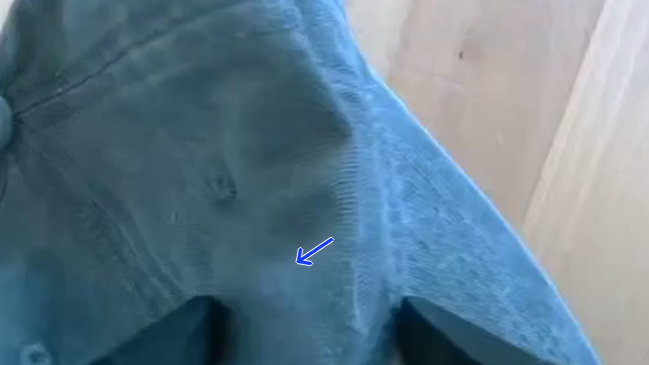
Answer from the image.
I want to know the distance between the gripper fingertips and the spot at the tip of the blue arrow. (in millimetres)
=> 14mm
